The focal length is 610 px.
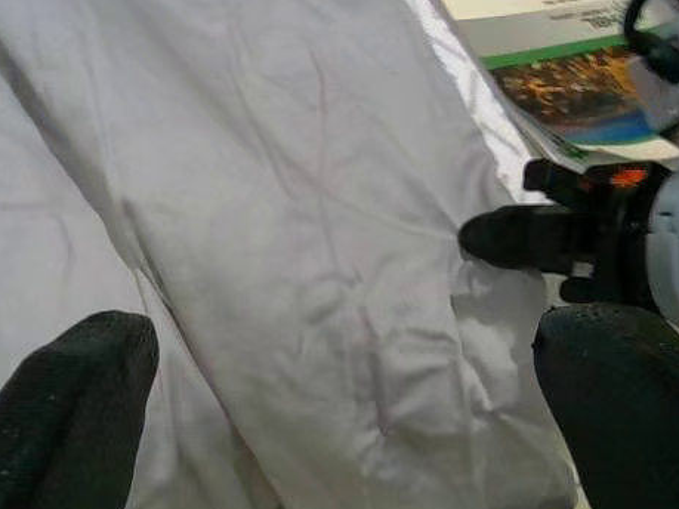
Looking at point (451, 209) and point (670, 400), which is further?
point (451, 209)

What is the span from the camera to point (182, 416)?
0.241 metres

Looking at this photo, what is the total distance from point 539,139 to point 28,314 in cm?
27.8

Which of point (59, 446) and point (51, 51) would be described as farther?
point (51, 51)

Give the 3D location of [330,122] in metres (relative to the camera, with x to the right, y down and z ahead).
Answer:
(-0.005, -0.064, 0.296)

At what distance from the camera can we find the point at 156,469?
9.56 inches

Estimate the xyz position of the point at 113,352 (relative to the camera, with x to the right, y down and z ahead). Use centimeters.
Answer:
(-3.1, 1.3, 8.0)

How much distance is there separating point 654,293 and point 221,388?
0.556 ft

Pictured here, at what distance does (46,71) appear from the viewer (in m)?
0.239

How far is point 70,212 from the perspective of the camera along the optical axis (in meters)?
0.227

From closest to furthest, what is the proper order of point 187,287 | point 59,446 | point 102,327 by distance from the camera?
point 59,446, point 102,327, point 187,287

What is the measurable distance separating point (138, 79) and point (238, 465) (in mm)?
178

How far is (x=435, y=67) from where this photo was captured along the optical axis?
0.340 metres

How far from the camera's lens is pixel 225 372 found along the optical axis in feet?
0.796

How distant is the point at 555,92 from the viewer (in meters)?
0.370

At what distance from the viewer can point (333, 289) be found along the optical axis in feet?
0.860

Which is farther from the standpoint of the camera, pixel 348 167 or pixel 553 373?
pixel 348 167

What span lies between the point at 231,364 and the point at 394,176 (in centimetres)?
12.1

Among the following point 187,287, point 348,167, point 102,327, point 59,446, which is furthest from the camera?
point 348,167

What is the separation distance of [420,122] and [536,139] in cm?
7.6

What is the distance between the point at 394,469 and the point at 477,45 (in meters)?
0.246

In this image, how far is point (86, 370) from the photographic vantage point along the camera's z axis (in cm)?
7.2

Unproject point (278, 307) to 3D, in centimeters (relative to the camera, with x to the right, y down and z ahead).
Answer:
(-2.6, 2.2, 25.1)
